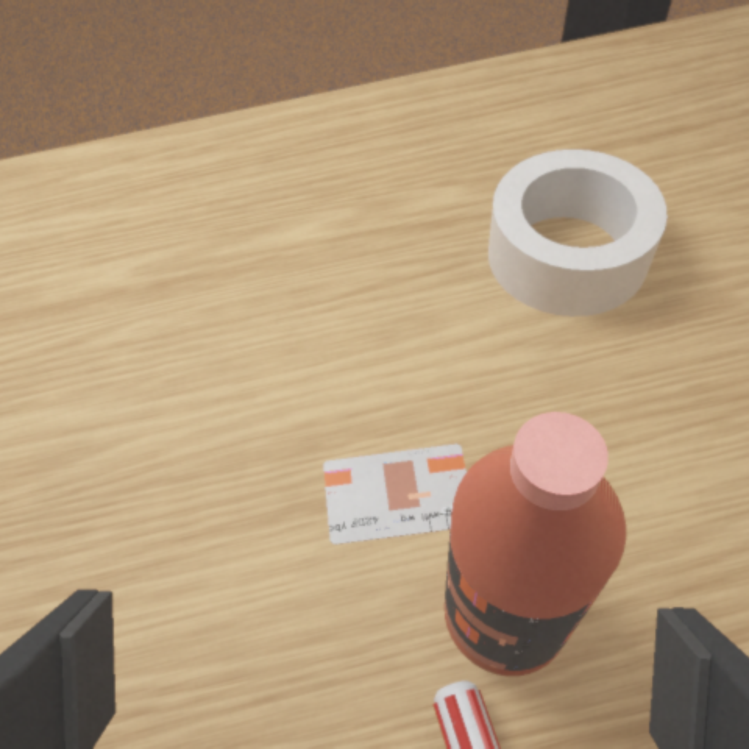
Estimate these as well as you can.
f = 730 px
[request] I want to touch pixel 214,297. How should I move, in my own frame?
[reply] Left 13 cm, up 5 cm, forward 42 cm.
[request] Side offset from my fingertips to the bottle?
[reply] Right 5 cm.
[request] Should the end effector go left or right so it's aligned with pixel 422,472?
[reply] Right.
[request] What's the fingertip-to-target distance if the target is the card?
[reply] 32 cm.
